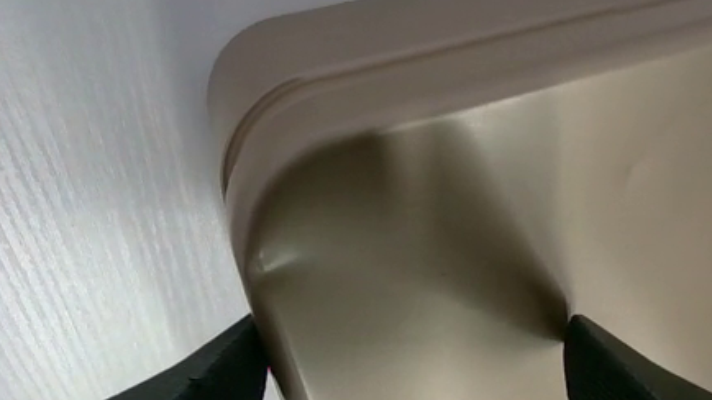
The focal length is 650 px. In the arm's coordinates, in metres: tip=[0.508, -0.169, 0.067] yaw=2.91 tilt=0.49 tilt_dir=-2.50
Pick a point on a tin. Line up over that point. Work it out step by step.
Tin: at (560, 179)
Spot straight below the gripper: (415, 326)
Gap right in the picture ~ 0.025 m
Gap up in the picture ~ 0.040 m
Picture right, in the arm's axes = (cos(yaw), sin(yaw)) = (cos(2.91), sin(2.91)) = (-0.973, 0.230)
Picture up, in the arm's axes = (-sin(yaw), cos(yaw)) = (-0.230, -0.973)
Move = gap right * picture right + gap up * picture up = 0.025 * (-0.973, 0.230) + 0.040 * (-0.230, -0.973) = (-0.034, -0.033) m
Target = tip + move = (0.508, -0.169) + (-0.034, -0.033) = (0.474, -0.202) m
Length of the move = sqrt((-0.034)**2 + (-0.033)**2) = 0.047 m
Lined up to begin with (within 0.02 m)? 0.047 >= 0.02, so no
